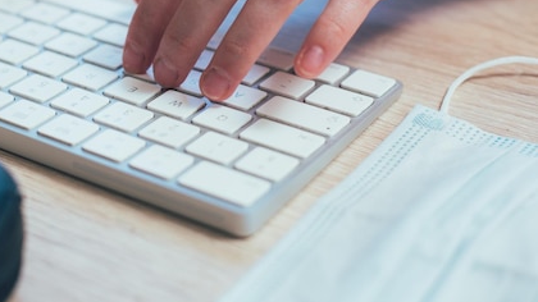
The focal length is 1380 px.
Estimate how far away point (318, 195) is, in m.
0.382
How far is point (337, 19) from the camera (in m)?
0.423
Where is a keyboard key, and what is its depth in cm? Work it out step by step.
Pixel: (302, 115)
Edge pixels: (258, 108), (345, 126)
Span in the image = sqrt((345 - 258)^2 + (126 - 108)^2) = 89 px
True span ≈ 2.6 cm
Depth = focal length * true span / span in the image = 1380 * 2.6 / 89 = 40.3 cm
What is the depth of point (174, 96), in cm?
41.5
